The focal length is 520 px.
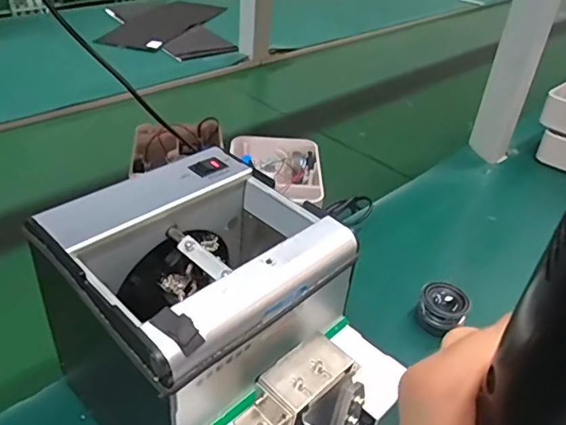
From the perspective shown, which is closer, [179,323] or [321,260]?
[179,323]

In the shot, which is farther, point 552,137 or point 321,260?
point 552,137

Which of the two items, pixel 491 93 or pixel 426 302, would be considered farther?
pixel 491 93

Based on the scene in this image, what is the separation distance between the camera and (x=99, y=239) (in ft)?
0.861

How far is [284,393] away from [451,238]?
0.381 metres

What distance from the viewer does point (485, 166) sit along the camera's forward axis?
619 millimetres

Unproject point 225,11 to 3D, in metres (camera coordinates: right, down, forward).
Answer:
(-0.114, -0.401, 1.036)

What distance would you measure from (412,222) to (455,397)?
47.8 centimetres

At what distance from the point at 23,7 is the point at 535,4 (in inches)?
39.01

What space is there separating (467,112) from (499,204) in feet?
0.954

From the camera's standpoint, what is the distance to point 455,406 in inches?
4.89

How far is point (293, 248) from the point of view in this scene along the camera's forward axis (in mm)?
267

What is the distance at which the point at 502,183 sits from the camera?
1.899ft

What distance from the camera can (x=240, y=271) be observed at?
0.815 ft

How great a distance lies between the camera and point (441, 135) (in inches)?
32.25

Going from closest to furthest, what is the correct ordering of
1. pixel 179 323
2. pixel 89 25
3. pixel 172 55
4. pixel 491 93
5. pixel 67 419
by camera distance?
pixel 179 323 < pixel 67 419 < pixel 491 93 < pixel 172 55 < pixel 89 25

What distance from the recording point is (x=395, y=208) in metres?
0.597

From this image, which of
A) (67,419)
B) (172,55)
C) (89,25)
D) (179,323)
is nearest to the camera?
(179,323)

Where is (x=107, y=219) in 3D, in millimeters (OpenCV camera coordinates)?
(-92, 4, 274)

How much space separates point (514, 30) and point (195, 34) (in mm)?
573

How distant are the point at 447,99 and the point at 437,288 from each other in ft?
1.463

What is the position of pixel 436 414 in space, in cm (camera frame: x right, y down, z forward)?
(3.7, 4.8, 12.4)

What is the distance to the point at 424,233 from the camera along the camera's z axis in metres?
0.587
